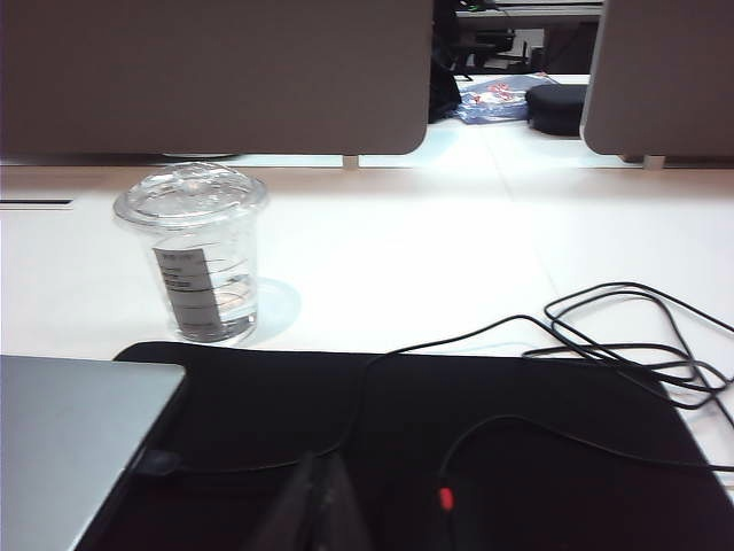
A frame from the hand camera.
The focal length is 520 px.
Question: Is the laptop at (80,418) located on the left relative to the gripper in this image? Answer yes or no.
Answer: yes

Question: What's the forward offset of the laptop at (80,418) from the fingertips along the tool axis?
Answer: 0.133 meters along the approach axis.

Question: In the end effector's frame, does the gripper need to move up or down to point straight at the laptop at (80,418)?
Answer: Move down.

